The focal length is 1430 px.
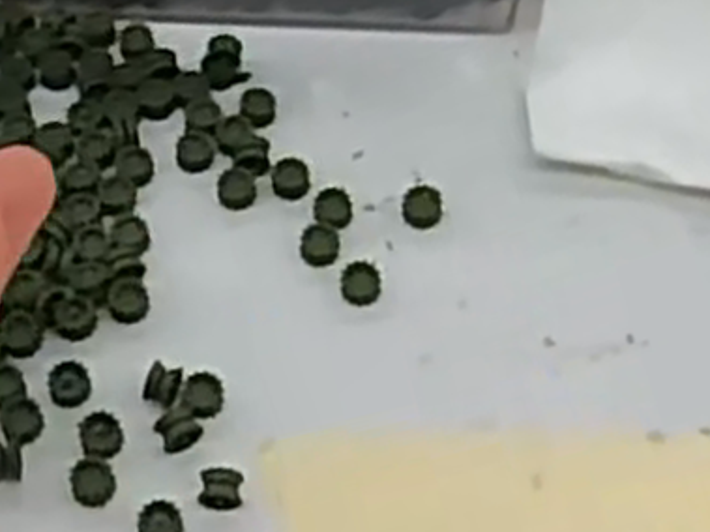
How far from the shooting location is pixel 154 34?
34.0 centimetres

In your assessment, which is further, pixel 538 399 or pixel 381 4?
pixel 381 4

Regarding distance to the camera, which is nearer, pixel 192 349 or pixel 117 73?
pixel 192 349

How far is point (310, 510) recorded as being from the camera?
0.932ft

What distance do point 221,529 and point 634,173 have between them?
12.1 centimetres

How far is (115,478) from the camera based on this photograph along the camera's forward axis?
0.284 meters

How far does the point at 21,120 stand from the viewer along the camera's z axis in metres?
0.325

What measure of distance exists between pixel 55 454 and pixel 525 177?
4.71 inches

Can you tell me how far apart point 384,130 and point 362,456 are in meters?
0.081

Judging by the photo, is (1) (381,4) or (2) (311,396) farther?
(1) (381,4)

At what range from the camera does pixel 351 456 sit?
290 millimetres

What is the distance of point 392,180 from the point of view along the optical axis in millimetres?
324

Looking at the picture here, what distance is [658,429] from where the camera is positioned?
296 millimetres

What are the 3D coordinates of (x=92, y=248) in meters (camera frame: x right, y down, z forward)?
(-0.057, -0.004, 0.306)

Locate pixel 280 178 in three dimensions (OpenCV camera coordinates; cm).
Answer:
(-1.7, -1.9, 31.9)

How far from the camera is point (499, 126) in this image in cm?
33.1

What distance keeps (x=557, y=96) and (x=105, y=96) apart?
104mm

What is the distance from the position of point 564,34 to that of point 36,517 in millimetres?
162

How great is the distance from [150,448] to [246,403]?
0.071ft

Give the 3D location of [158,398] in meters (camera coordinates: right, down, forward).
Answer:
(-0.040, 0.027, 0.291)

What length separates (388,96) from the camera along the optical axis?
33.7 centimetres
